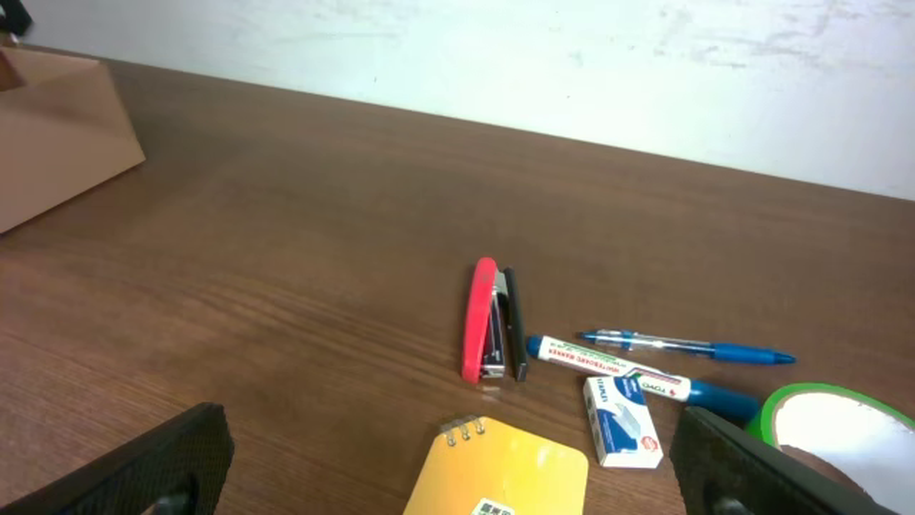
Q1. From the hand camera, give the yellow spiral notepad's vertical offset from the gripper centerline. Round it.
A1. Down 0.12 metres

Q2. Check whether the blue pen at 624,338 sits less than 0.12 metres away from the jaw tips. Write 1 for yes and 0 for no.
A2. 0

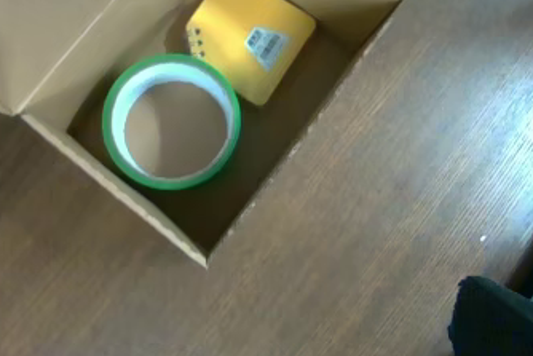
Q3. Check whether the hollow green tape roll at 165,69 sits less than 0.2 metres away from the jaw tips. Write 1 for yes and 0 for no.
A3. 0

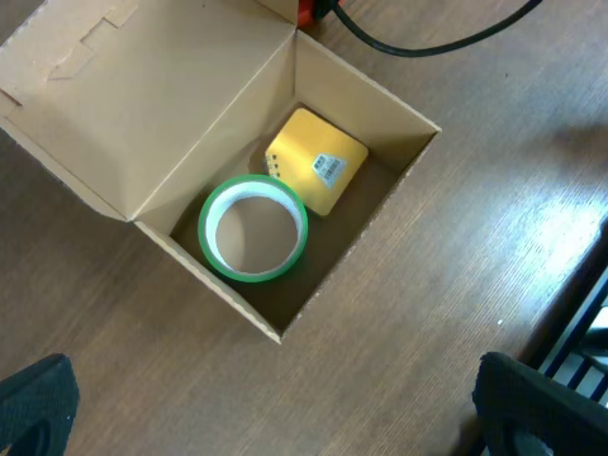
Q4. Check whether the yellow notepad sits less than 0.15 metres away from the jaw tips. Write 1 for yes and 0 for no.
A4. 0

